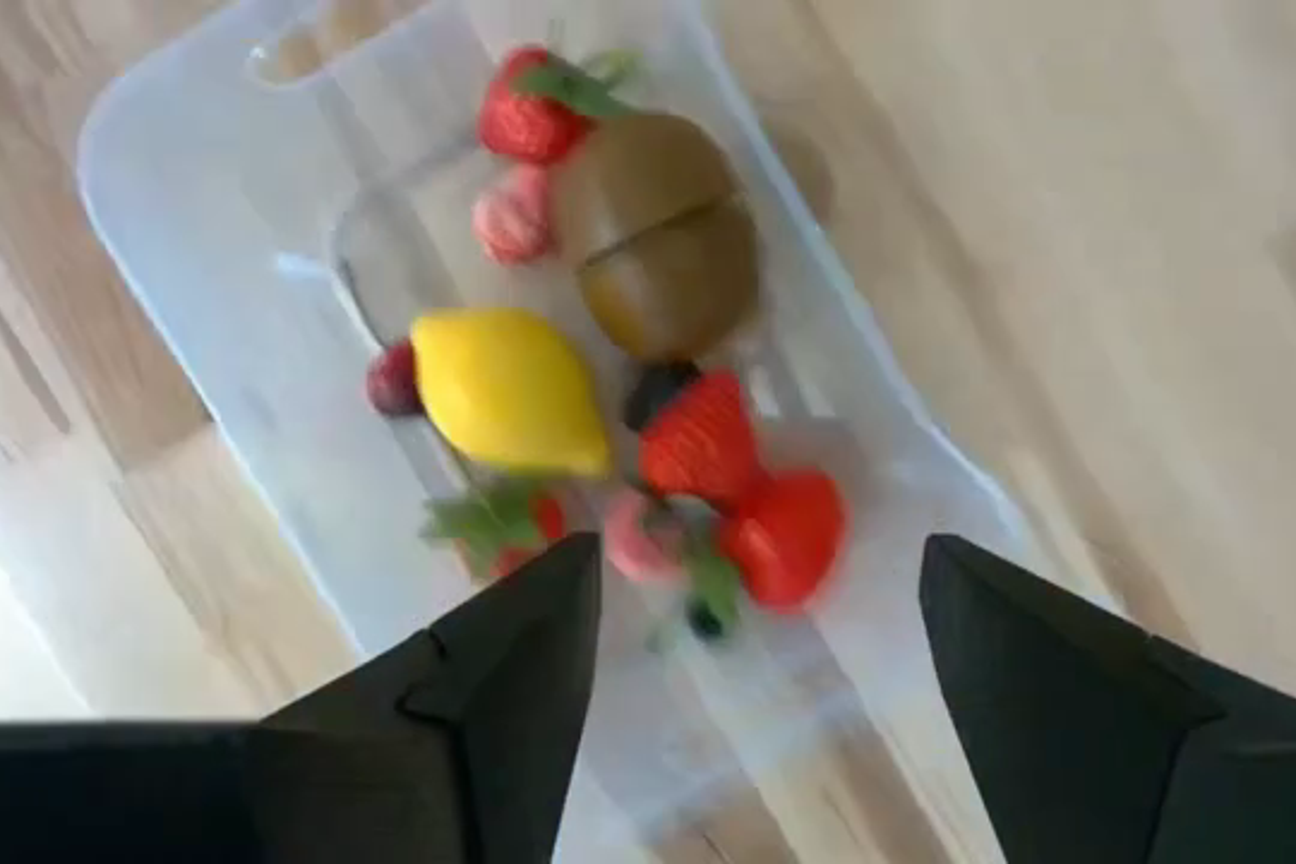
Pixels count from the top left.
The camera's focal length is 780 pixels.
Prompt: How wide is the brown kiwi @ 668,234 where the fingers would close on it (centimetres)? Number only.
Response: 4.5

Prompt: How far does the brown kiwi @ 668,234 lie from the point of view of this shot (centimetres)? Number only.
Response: 18.9

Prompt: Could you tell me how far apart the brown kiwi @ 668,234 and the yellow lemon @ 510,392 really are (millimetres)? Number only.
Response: 59

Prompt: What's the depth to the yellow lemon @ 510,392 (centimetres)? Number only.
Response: 20.5

